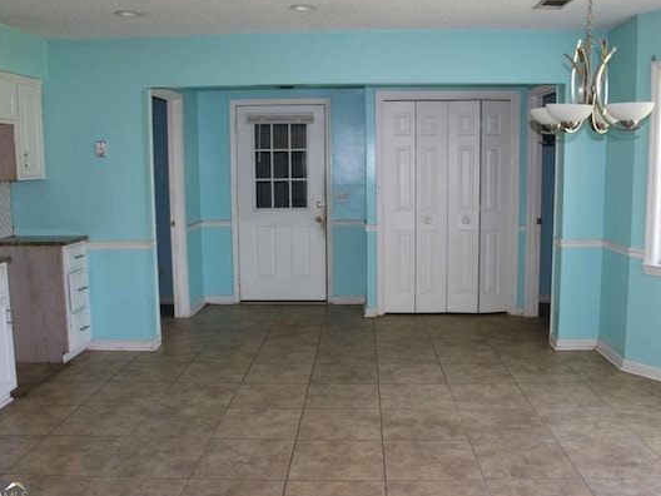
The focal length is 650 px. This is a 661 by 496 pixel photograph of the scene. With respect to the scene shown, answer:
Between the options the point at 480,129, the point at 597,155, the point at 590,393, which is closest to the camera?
the point at 590,393

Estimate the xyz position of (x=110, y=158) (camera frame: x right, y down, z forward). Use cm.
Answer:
(-167, -68, 502)

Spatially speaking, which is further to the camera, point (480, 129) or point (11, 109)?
point (480, 129)

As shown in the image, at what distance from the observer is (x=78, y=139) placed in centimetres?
503

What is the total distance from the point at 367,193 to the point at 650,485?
3577mm

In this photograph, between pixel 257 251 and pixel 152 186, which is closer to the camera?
pixel 152 186

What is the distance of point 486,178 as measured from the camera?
5.91 meters

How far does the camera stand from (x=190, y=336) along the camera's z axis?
218 inches

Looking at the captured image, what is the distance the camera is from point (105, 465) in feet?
10.6

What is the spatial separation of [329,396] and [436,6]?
2.51 meters

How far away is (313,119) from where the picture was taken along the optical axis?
21.1ft

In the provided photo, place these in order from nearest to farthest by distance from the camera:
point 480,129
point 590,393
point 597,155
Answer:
point 590,393 < point 597,155 < point 480,129

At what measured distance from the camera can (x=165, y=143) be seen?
21.0 feet

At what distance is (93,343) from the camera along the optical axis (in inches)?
204

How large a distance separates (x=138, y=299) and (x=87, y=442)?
5.82ft

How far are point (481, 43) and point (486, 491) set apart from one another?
3.15 metres

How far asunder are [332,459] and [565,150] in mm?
2897

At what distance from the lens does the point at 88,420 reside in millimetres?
3799

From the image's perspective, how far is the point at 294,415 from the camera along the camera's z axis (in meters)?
3.81

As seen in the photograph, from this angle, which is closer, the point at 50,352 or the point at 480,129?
the point at 50,352

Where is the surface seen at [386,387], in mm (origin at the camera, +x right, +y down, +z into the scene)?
(363, 906, 4239)

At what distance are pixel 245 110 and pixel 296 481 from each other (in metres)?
4.27

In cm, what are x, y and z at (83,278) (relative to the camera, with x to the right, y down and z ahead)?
(-188, 23, 504)
